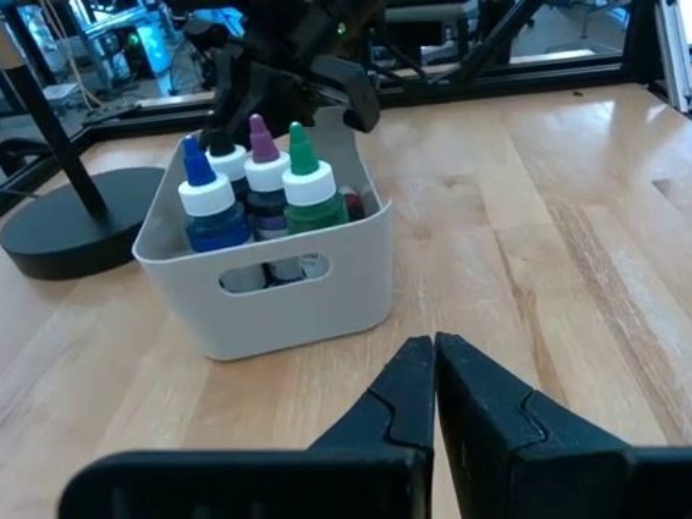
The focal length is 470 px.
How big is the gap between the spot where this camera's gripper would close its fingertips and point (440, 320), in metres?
0.181

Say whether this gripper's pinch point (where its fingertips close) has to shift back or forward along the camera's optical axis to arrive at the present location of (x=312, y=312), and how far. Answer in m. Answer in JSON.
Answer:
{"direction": "forward", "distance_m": 0.157}

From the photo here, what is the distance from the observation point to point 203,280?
24.0cm

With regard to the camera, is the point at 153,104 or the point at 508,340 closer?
the point at 508,340

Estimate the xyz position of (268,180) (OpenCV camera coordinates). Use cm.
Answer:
(-4.2, -4.3, 26.1)

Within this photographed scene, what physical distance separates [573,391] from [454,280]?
0.109 meters

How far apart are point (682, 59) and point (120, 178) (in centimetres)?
60.2

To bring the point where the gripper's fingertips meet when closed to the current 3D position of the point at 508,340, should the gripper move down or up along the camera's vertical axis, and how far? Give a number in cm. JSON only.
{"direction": "down", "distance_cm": 2.6}

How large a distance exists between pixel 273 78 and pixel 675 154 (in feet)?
1.173

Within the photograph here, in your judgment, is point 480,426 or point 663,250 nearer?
point 480,426

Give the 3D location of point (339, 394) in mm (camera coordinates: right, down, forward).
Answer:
(-3, 73, 253)

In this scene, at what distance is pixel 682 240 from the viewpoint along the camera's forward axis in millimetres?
305

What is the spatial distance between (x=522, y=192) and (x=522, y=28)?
11.61 inches

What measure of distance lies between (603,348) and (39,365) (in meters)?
0.343

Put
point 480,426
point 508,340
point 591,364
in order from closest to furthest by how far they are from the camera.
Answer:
1. point 480,426
2. point 591,364
3. point 508,340

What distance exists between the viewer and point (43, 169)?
56.9cm

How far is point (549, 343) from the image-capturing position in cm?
25.4

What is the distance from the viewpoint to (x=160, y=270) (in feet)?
0.766

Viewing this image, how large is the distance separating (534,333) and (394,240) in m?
0.136

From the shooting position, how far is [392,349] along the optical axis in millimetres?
271

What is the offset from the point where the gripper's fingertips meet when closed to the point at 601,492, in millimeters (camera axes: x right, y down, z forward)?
(2, -1, -71)

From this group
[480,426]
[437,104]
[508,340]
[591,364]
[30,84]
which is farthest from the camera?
[437,104]

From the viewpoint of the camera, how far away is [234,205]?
0.258 metres

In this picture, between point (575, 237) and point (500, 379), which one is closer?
point (500, 379)

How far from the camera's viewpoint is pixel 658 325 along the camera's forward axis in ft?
0.822

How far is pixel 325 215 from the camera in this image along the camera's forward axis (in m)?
0.247

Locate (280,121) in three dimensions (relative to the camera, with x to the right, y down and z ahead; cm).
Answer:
(-4.8, -10.3, 35.6)
